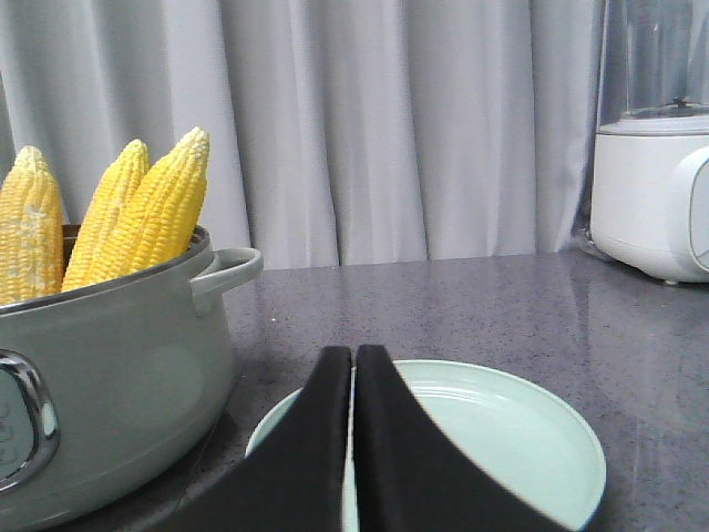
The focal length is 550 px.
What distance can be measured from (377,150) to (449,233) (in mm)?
162

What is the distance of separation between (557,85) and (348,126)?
0.289 metres

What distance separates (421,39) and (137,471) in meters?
0.627

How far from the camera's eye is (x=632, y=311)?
56.3 cm

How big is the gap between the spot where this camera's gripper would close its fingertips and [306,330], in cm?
46.0

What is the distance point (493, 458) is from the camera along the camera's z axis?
0.331 metres

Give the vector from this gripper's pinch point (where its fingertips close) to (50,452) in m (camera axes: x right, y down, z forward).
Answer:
(-0.150, 0.071, 0.152)

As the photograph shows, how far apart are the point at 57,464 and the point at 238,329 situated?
12.43 inches

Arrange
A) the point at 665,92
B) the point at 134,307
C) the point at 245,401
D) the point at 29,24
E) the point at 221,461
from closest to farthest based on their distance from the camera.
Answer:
the point at 134,307 → the point at 221,461 → the point at 245,401 → the point at 665,92 → the point at 29,24

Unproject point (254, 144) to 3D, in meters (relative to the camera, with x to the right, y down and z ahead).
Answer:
(-0.143, -0.147, 0.779)

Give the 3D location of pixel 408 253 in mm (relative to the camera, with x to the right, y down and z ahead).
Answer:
(78, 7, 809)

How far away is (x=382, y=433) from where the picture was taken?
0.082 m

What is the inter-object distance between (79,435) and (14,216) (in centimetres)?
22.0

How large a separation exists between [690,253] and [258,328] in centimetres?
46.1

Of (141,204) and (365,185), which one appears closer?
(141,204)

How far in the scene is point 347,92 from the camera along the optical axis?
2.497ft

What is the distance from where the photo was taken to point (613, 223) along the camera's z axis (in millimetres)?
672

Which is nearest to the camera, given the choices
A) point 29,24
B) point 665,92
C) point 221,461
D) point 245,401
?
point 221,461

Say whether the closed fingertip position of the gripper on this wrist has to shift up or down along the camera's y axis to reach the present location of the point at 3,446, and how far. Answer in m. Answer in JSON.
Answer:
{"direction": "down", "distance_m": 0.063}

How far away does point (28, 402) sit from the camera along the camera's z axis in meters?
0.265

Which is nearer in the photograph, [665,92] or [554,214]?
[665,92]

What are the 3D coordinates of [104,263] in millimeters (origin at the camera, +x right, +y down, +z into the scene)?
(-161, 9, 355)

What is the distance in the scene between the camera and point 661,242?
1.973 ft

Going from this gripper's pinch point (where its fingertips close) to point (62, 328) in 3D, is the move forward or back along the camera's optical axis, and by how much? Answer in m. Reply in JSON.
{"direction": "forward", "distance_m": 0.155}

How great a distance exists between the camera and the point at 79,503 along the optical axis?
0.292m

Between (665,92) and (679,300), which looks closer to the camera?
(679,300)

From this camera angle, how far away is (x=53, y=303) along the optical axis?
274mm
